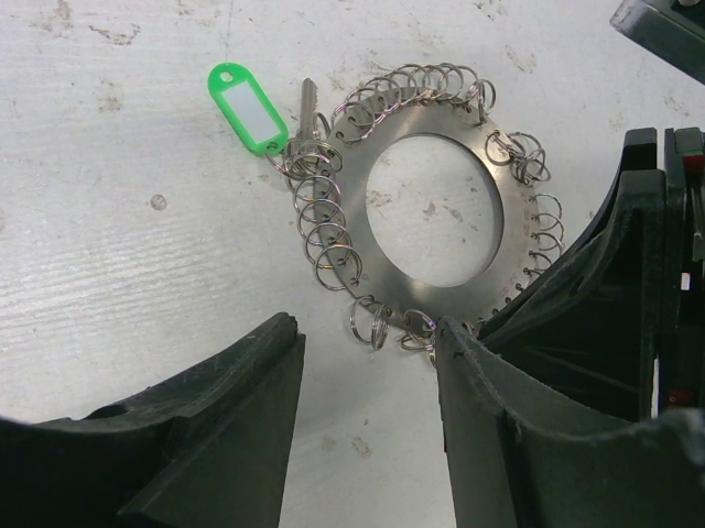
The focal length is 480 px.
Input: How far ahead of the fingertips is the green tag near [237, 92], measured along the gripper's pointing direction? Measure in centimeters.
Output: 12.4
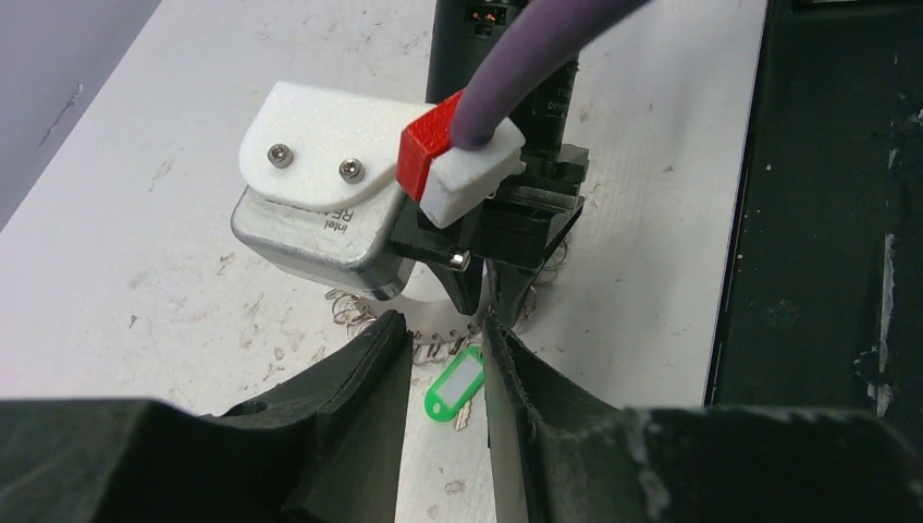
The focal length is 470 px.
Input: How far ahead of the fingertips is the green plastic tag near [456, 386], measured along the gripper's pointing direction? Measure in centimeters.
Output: 3.8
